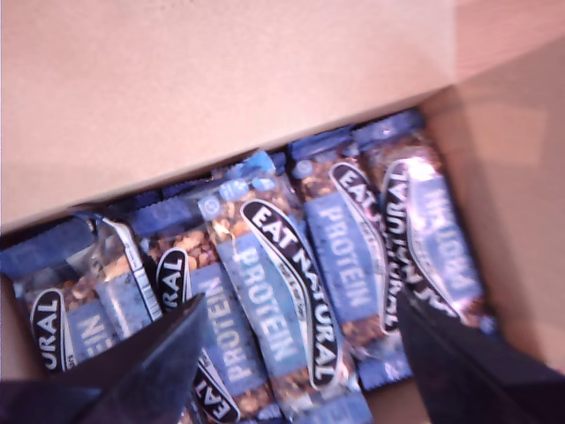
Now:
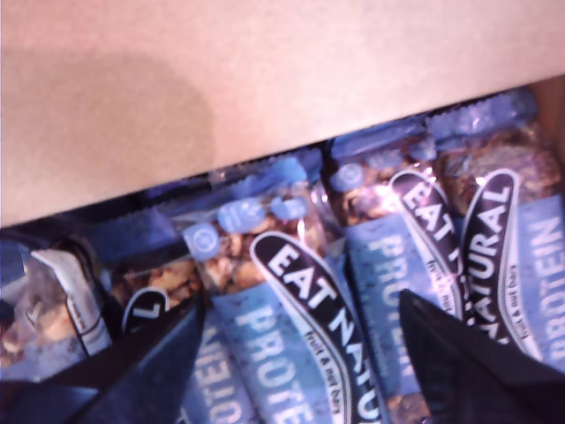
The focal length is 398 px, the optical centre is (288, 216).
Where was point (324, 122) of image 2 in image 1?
[279, 126]
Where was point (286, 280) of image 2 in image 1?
[264, 230]
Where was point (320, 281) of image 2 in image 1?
[285, 230]
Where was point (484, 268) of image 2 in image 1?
[397, 226]
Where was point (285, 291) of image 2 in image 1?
[264, 237]
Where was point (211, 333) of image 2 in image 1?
[216, 280]
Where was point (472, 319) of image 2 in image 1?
[395, 264]
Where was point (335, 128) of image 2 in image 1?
[286, 130]
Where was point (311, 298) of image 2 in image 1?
[280, 241]
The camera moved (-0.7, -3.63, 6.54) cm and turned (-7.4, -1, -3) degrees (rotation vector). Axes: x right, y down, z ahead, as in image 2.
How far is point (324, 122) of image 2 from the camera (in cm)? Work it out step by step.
Match in image 1: (279, 126)
Lens distortion: small
Without the rotation = (279, 126) rotated by (7.4, 1, 3) degrees = (292, 70)
Parallax in y = 70 - 122 = -52 px
Pixels from centre = 70 - 216 = -146 px
Depth = (focal length * move down - pixels from centre * move ahead) / parallax = (398 * (-3.63) - (-146) * 6.54) / (-52) = (-1444.74 - (-954.84)) / (-52) = -489.9 / (-52) = 9.4 cm
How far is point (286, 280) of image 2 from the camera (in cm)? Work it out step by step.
Match in image 1: (264, 230)
Lens distortion: small
Without the rotation = (264, 230) rotated by (7.4, 1, 3) degrees = (272, 177)
Parallax in y = 177 - 280 = -103 px
Pixels from centre = 177 - 216 = -39 px
Depth = (focal length * move down - pixels from centre * move ahead) / parallax = (398 * (-3.63) - (-39) * 6.54) / (-103) = (-1444.74 - (-255.06)) / (-103) = -1189.68 / (-103) = 11.6 cm
